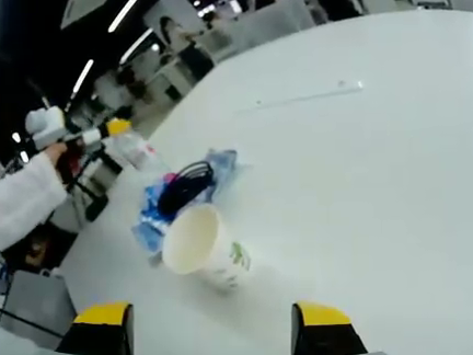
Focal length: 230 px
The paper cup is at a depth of 8.7 inches.
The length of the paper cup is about 3.5 inches.
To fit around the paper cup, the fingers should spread 2.1 inches.
